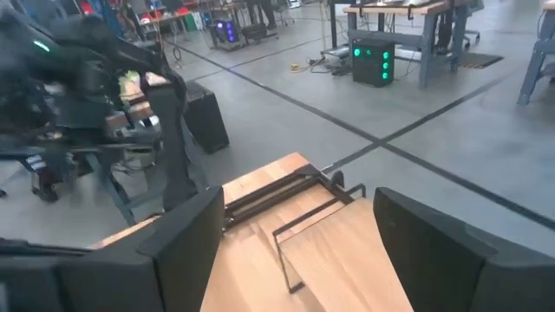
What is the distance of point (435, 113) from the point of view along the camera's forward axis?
8.445 feet

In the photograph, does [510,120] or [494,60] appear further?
[494,60]

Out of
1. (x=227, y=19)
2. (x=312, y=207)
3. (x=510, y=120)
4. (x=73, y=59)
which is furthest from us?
(x=227, y=19)

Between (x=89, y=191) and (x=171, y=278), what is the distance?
9.699 ft

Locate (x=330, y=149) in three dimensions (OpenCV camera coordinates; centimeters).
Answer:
(45.3, -5.5, 239.6)

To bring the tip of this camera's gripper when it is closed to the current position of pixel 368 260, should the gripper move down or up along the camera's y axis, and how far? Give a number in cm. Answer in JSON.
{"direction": "down", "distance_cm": 14.8}

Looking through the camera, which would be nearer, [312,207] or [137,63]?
[137,63]

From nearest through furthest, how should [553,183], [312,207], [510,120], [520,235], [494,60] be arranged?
1. [312,207]
2. [520,235]
3. [553,183]
4. [510,120]
5. [494,60]

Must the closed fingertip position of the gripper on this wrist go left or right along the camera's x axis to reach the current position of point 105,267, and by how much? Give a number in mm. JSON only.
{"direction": "left", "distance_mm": 37}

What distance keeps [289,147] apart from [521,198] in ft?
5.38

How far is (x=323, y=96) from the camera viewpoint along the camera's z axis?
333.2 centimetres

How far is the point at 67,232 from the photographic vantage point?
2063 millimetres

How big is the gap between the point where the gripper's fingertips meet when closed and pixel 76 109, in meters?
0.38

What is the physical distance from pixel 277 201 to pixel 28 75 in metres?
0.59

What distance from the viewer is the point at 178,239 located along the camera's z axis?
0.219 ft

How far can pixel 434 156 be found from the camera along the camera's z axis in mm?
2075

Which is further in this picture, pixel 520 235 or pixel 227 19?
pixel 227 19

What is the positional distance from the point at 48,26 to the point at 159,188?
1784 millimetres

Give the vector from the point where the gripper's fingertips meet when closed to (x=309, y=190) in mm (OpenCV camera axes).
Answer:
(82, 83, 716)

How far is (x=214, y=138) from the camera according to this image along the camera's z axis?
265.7 cm

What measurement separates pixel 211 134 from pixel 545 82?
3.24 metres

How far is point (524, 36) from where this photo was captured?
140.57 inches

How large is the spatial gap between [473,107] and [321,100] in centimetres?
148.0

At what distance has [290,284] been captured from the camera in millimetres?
592

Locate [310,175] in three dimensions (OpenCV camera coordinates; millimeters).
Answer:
(98, 59, 849)

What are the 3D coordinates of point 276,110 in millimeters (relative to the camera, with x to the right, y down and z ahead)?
(-18, -522, 3229)

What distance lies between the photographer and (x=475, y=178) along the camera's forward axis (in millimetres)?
1817
